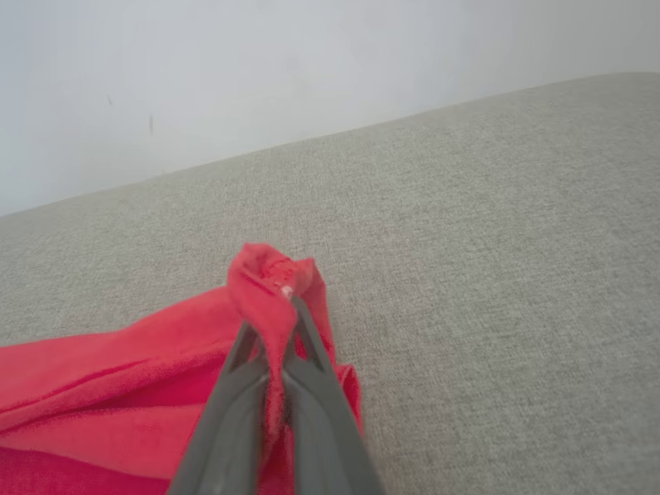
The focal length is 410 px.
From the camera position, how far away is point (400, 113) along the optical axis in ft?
1.612

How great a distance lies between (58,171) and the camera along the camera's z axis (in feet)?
1.588

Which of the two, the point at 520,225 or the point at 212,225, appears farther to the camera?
the point at 212,225

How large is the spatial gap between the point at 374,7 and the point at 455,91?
12.7 cm

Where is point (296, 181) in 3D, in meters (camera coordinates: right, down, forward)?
(-0.022, -0.043, 0.271)

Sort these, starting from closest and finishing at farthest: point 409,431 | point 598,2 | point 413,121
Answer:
point 409,431 → point 413,121 → point 598,2

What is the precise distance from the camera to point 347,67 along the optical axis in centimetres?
46.0

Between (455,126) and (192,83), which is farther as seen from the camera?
(192,83)

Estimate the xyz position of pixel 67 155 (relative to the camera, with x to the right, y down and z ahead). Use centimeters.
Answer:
(-31.7, -11.3, 47.5)

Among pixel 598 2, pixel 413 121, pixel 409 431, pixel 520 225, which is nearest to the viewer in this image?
pixel 409 431

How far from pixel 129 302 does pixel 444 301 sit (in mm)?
150

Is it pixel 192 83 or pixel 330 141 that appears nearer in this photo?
pixel 330 141

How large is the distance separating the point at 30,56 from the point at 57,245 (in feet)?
0.933

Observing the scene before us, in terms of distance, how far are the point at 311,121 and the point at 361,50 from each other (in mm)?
88

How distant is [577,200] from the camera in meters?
0.206

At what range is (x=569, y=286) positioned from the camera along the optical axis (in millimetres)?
162

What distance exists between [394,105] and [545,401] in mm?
415

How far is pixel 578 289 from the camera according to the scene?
160 millimetres

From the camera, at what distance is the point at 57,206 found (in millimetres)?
326

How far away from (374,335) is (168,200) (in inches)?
7.89

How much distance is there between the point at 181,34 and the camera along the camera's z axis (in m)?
0.425

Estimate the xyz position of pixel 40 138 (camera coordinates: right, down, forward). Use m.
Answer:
(-0.342, -0.131, 0.461)

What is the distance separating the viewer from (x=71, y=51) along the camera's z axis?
0.419 metres
